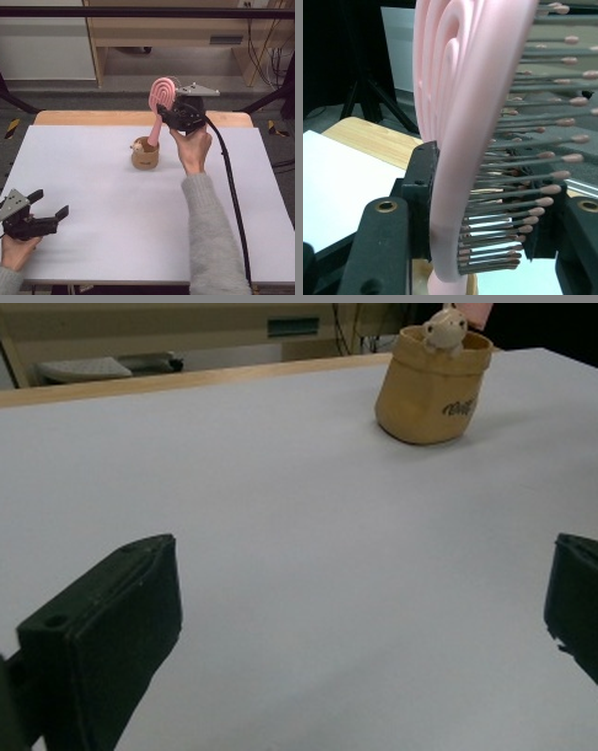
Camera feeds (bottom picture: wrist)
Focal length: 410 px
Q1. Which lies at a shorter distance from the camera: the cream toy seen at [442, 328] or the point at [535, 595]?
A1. point at [535, 595]

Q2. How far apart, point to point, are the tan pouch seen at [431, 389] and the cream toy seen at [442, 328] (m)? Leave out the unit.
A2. 0.045

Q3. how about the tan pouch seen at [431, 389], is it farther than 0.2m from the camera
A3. Yep.

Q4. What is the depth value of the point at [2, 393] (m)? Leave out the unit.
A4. 0.399

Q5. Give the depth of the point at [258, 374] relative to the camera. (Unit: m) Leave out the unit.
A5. 0.486

